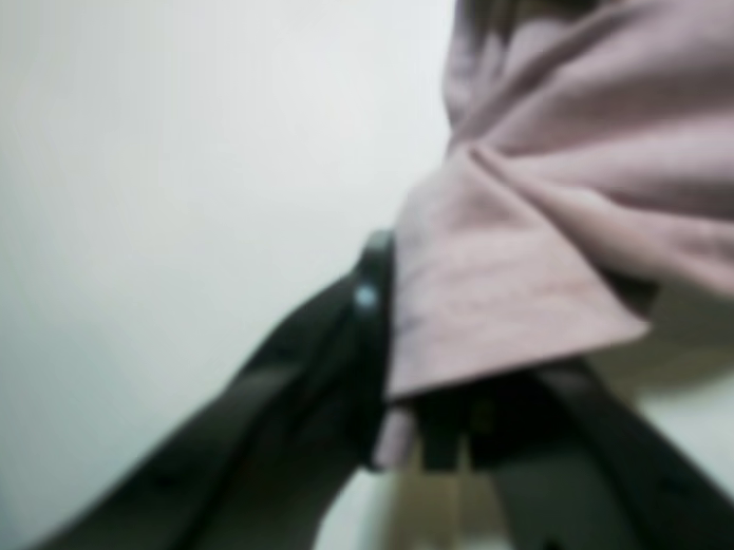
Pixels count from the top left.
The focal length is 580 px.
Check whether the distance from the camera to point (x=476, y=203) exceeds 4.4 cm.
yes

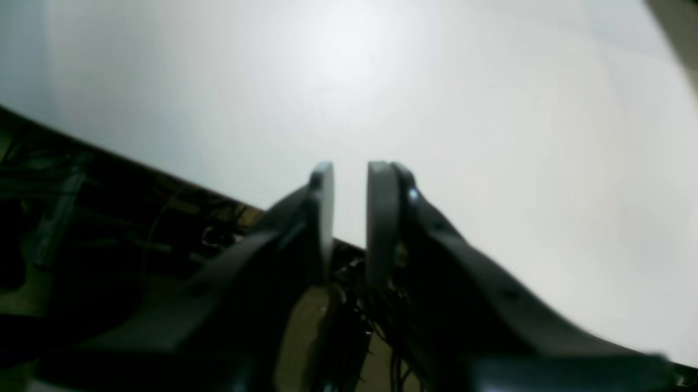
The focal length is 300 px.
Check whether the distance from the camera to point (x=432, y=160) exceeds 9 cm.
yes

